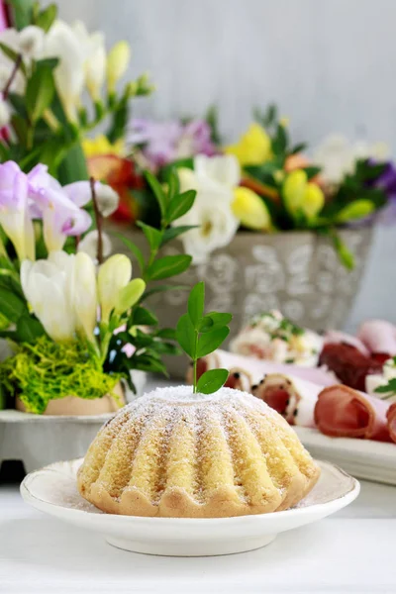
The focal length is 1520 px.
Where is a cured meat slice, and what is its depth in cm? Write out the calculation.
Position in the image: (351, 414)
Edges: (316, 404), (386, 424)
Apparent size = √((386 - 316)² + (424 - 404)²) = 73 px
Actual size ≈ 5.1 cm
Distance = focal length · actual size / apparent size = 1520 · 5.1 / 73 = 106.2 cm
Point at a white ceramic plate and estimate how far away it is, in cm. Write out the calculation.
Position in the image: (178, 530)
Edges: (24, 497), (347, 503)
Apparent size = √((347 - 24)² + (503 - 497)²) = 323 px
Actual size ≈ 18.8 cm
Distance = focal length · actual size / apparent size = 1520 · 18.8 / 323 = 88.5 cm
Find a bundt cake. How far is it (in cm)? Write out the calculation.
Position in the image: (196, 457)
Edges: (85, 459), (309, 455)
Apparent size = √((309 - 85)² + (459 - 455)²) = 224 px
Actual size ≈ 13.1 cm
Distance = focal length · actual size / apparent size = 1520 · 13.1 / 224 = 88.9 cm
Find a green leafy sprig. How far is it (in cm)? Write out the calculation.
Position in the image: (150, 273)
Edges: (131, 386), (174, 170)
Apparent size = √((174 - 131)² + (386 - 170)²) = 220 px
Actual size ≈ 15.5 cm
Distance = focal length · actual size / apparent size = 1520 · 15.5 / 220 = 107.1 cm
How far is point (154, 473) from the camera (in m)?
0.881
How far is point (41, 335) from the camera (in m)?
1.055
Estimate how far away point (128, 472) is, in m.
0.892
